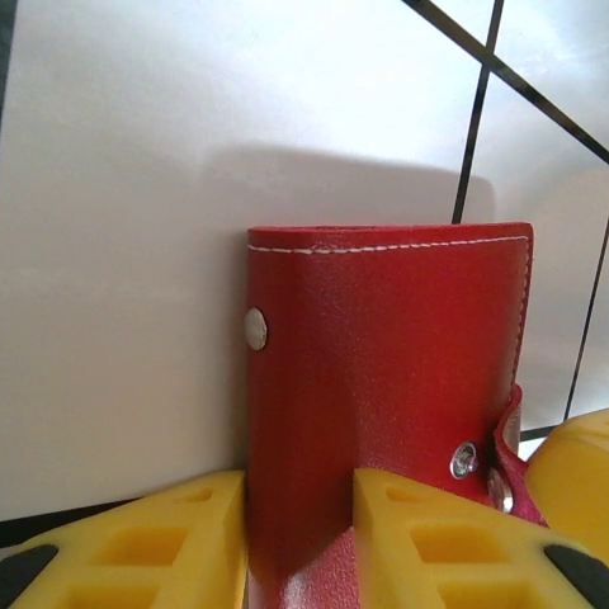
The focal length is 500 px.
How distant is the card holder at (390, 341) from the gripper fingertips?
3.3 cm
